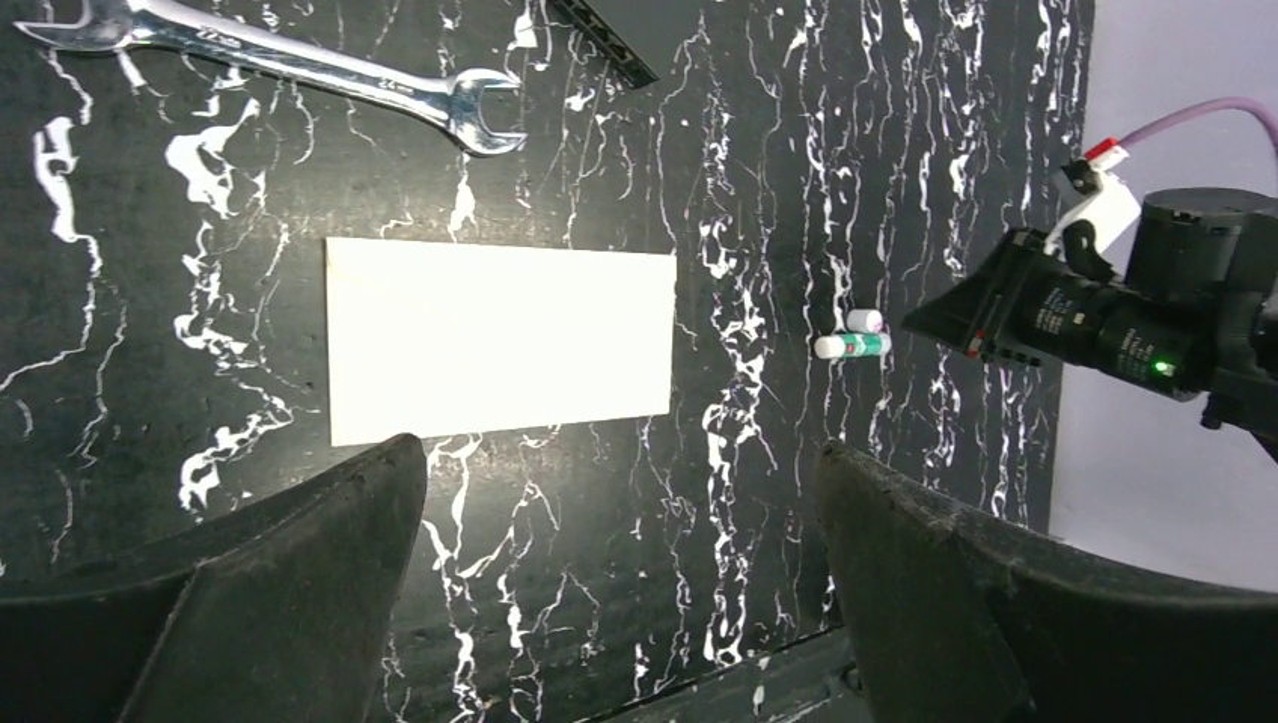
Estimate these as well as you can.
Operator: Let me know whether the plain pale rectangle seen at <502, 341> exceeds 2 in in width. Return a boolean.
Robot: true
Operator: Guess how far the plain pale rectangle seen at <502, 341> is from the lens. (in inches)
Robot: That's 15.3 in.
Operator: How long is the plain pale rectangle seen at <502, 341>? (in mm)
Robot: close to 219 mm
